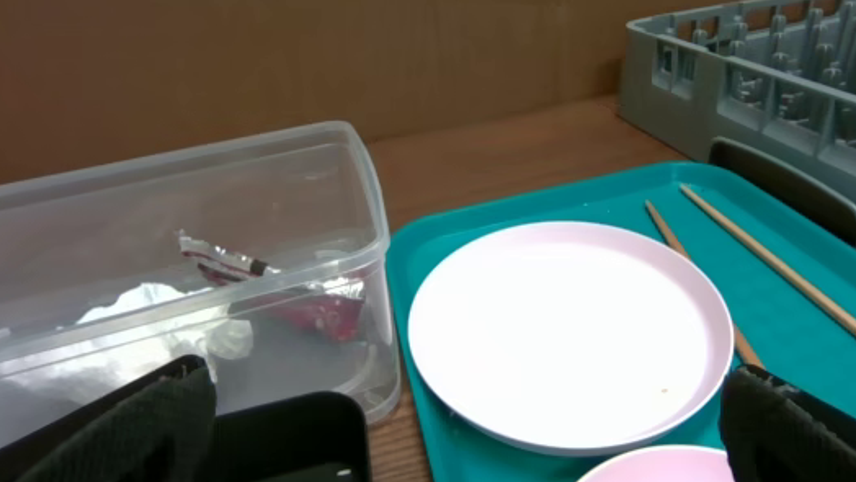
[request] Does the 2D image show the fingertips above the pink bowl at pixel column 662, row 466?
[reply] Yes.
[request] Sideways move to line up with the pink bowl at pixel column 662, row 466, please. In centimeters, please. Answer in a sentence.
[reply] In the left-right direction, the pink bowl at pixel column 662, row 466 is displaced from the claw by 7.4 centimetres to the right.
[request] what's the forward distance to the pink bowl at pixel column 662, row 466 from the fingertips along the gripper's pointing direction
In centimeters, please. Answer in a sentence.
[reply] Only counting the approach direction, the pink bowl at pixel column 662, row 466 is forward of the fingertip plane by 6.6 centimetres.
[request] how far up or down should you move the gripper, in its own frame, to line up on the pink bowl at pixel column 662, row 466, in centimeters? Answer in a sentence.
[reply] To line the gripper up with the pink bowl at pixel column 662, row 466 in its own frame, it must move 10.9 centimetres down.
